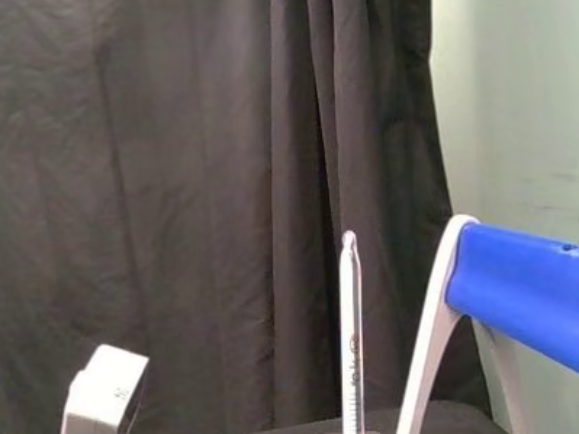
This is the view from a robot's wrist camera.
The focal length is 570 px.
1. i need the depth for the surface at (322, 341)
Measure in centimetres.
102.8 cm
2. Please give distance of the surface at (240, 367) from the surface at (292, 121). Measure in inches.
19.2 in
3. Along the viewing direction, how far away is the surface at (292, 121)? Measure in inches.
39.8 in
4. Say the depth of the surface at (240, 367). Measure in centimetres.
112.1 cm
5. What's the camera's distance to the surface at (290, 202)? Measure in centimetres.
101.4 cm
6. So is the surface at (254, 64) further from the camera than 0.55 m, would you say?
yes
